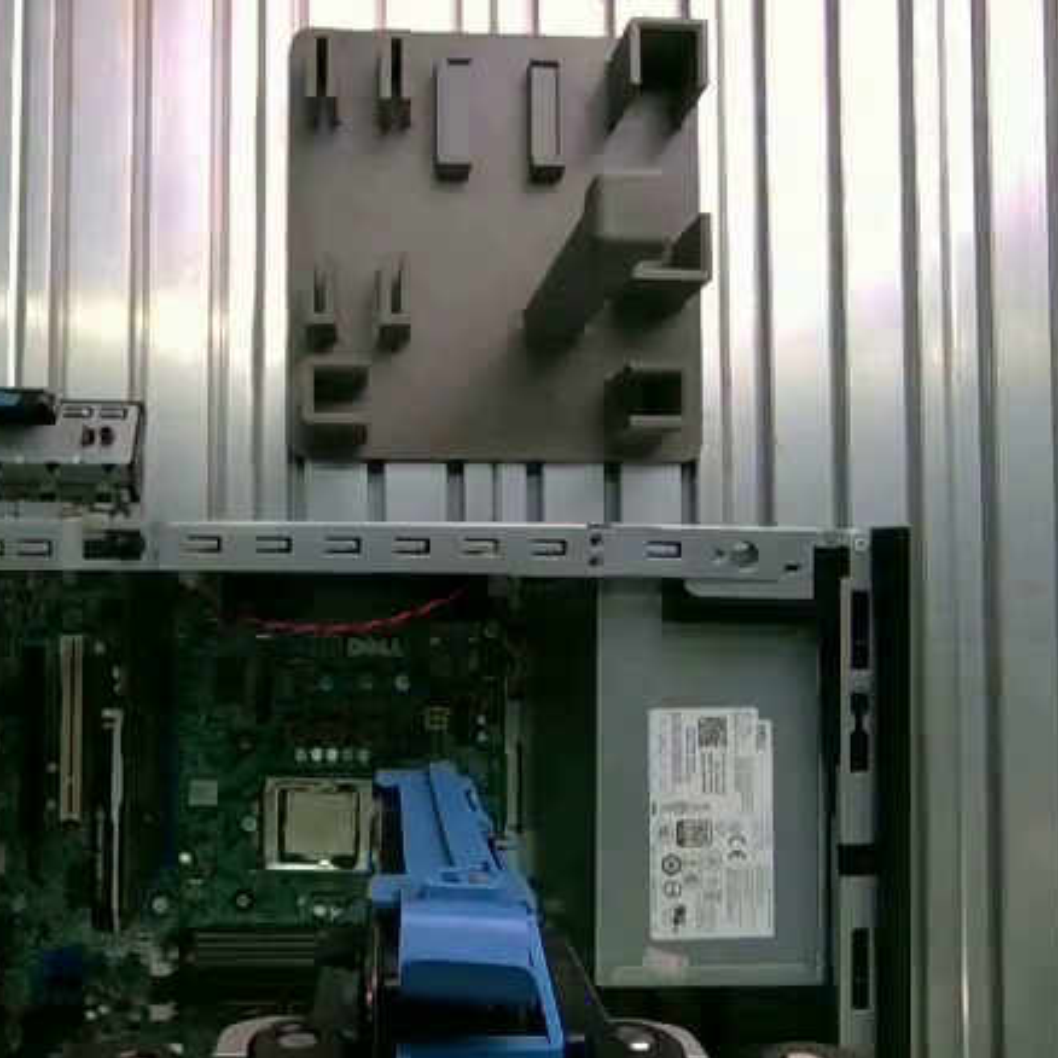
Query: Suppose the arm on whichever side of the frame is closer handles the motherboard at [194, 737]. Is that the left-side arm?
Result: yes
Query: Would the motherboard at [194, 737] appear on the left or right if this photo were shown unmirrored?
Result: left
